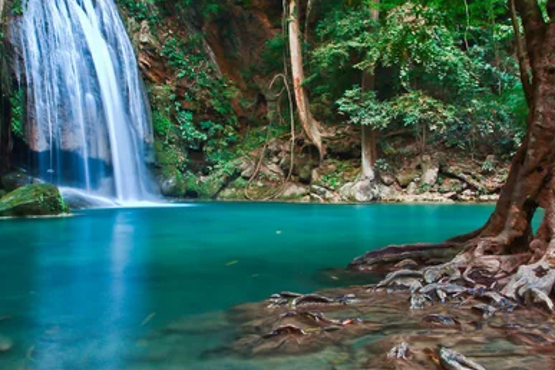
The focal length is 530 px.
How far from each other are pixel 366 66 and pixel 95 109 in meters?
9.54

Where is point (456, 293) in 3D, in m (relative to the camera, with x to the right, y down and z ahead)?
(1.45, 0.88, 4.30)

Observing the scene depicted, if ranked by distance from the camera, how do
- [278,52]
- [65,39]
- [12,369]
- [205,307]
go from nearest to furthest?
[12,369], [205,307], [65,39], [278,52]

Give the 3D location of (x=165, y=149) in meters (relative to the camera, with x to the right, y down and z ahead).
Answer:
(-4.45, -1.40, 21.01)

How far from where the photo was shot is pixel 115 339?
11.7 feet

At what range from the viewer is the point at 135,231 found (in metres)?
10.3

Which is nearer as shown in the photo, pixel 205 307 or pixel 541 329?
pixel 541 329

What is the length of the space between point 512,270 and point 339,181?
15.5 m

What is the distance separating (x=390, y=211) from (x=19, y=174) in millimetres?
11468

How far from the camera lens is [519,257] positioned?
4841 mm

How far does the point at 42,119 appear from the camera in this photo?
55.7 feet

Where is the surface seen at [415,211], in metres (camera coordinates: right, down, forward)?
(3.84, 0.74, 14.79)

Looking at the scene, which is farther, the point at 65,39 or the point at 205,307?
the point at 65,39

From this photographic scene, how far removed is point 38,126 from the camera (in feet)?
55.3

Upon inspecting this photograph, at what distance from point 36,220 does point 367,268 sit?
8943 mm

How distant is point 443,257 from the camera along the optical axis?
5.66m

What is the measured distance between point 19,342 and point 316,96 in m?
20.0

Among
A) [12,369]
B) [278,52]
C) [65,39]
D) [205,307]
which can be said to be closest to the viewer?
[12,369]

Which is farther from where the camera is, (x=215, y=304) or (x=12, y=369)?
(x=215, y=304)

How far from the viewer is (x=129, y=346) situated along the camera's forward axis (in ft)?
11.1

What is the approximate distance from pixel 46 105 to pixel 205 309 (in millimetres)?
14985

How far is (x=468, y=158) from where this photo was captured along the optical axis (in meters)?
20.2

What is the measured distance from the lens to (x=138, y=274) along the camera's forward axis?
5.95 metres
